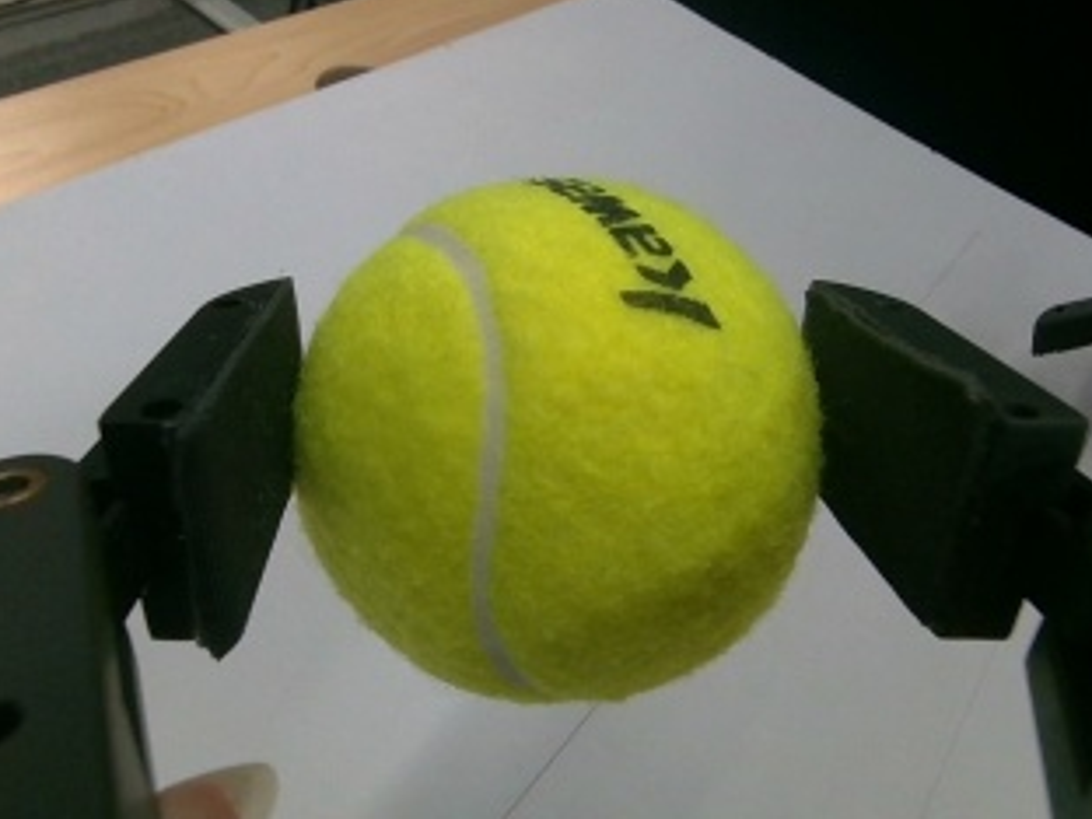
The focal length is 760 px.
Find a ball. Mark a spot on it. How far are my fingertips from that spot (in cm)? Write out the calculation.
Where the fingertips would meet: pixel (533, 366), depth ≈ 10.8 cm
Ball: pixel (558, 439), depth ≈ 6.5 cm
Ahead = object depth − fingertip depth = 6.5 − 10.8 = -4.3 cm
Right of the fingertips ≈ 0.0 cm
Down from the fingertips ≈ 0.8 cm
Distance = √(ahead² + right² + down²) = √((-4.3)² + 0.0² + 0.8²) = 4.4 cm
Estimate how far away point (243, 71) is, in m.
0.44
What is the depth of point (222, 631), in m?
0.08
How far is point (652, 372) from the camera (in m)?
0.07
